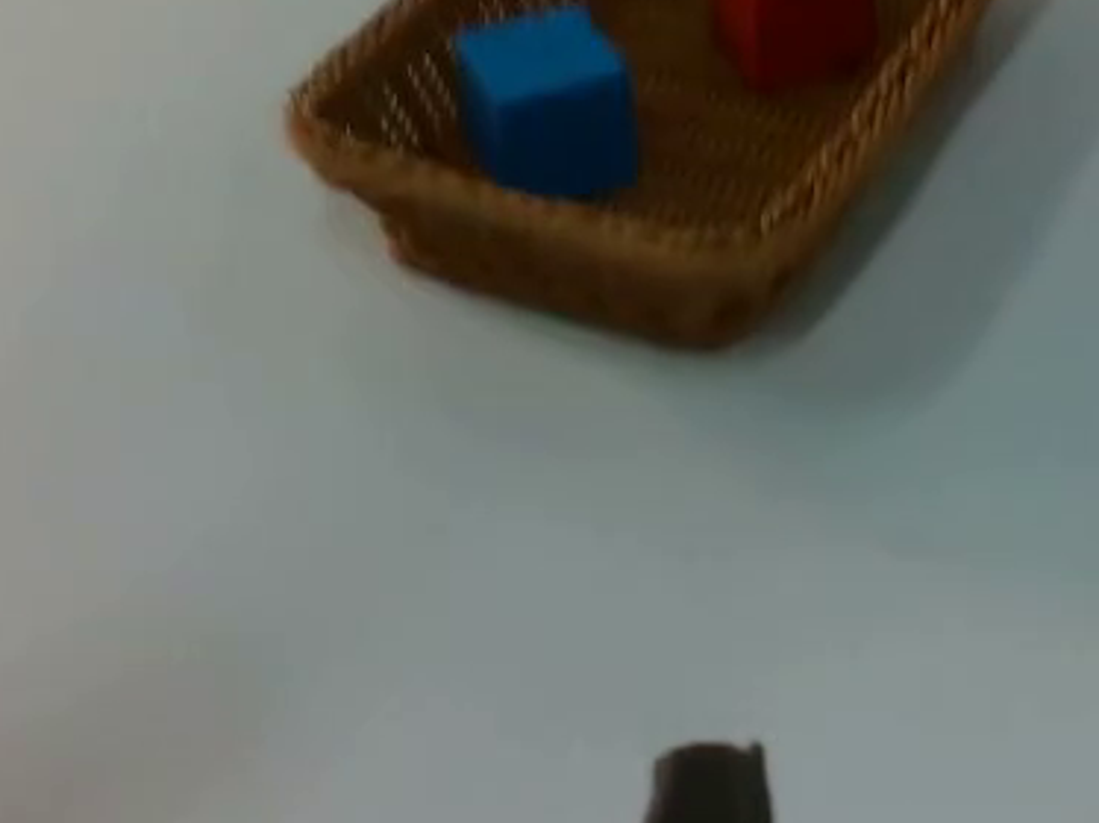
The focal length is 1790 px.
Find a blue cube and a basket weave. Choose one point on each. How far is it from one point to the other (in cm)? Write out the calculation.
Blue cube: pixel (550, 116), depth ≈ 60.8 cm
Basket weave: pixel (744, 186), depth ≈ 64.1 cm
Offset across the image ≈ 7.1 cm
Depth offset = 64.1 - 60.8 = 3.3 cm
Straight-line distance = √(offset across the image² + depth offset²) = √(7.1² + 3.3²) = 7.8 cm
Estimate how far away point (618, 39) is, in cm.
71.5
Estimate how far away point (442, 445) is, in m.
0.570
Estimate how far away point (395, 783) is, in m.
0.480
